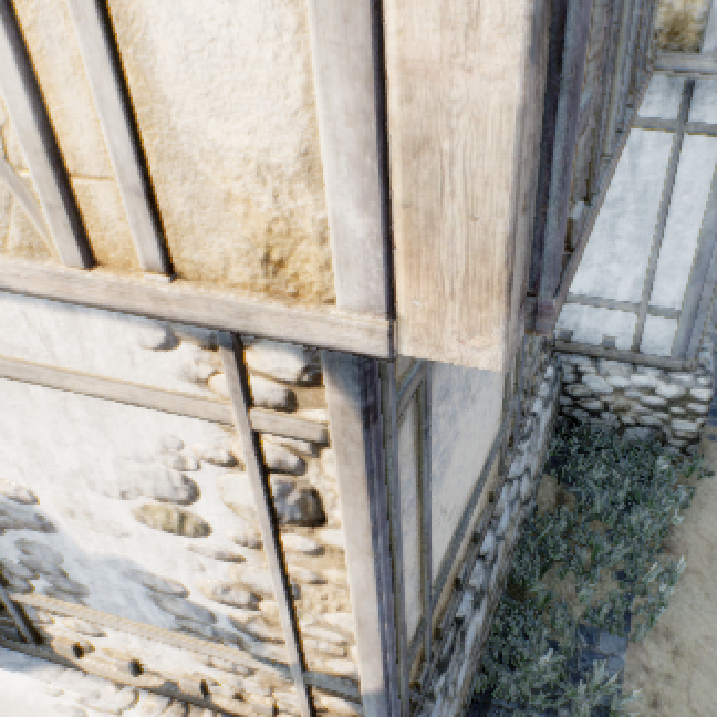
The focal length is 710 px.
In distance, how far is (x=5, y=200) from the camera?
2.55 meters

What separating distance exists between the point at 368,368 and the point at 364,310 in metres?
0.46

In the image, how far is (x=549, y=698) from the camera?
525 centimetres

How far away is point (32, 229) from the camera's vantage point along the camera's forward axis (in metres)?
2.57

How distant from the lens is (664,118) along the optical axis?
6220 millimetres

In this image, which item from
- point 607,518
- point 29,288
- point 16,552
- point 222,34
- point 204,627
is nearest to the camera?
point 222,34

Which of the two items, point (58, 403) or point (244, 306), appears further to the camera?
point (58, 403)

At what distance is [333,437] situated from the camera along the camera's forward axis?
9.04 feet

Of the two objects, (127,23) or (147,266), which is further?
(147,266)

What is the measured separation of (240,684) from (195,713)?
0.46m

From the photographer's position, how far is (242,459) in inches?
122

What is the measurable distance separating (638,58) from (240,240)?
2.82m

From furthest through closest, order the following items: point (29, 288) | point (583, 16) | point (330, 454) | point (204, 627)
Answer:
1. point (204, 627)
2. point (330, 454)
3. point (29, 288)
4. point (583, 16)

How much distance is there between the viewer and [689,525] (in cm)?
667

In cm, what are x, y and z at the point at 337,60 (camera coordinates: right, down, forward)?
(-3, -69, 181)

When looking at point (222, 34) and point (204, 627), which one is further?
point (204, 627)

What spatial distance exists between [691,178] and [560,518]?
3.46 m

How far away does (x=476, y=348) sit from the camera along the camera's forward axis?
2.10 meters

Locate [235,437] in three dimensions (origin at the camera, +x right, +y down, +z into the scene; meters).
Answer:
(-0.49, 0.34, 3.04)

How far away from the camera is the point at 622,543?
245 inches

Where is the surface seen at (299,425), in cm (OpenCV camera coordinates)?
(-21, 28, 280)

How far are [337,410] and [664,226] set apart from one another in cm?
521

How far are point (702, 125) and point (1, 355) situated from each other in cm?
567
